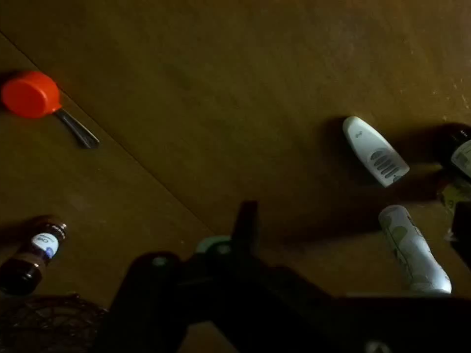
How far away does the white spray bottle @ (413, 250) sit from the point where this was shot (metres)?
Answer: 0.525 metres
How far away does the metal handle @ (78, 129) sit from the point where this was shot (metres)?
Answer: 0.494 metres
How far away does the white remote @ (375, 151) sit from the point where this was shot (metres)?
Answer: 0.535 metres
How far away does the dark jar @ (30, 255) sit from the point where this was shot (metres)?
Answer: 0.481 metres
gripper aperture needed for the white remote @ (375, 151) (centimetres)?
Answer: 4.8 centimetres
